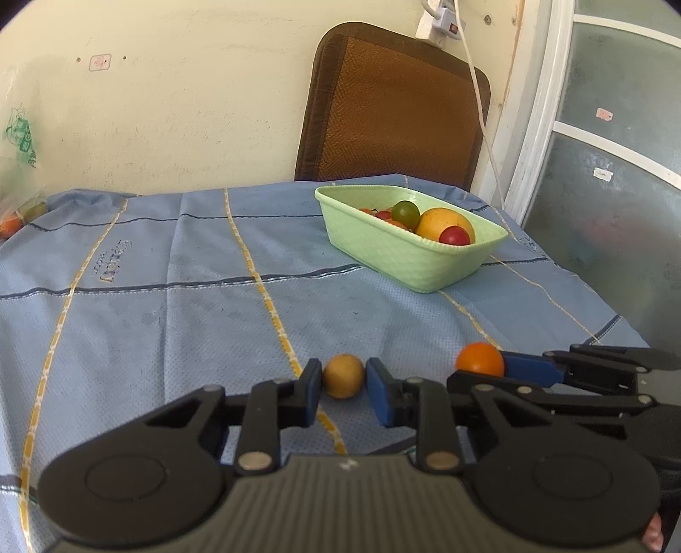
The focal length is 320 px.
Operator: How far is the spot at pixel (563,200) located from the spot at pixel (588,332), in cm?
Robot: 35.8 centimeters or so.
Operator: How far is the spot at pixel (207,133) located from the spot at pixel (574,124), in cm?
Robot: 64.7 centimeters or so.
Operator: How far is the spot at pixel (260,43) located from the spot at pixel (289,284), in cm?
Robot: 36.2 centimeters or so.
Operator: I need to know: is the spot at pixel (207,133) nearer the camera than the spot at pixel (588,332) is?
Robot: No.
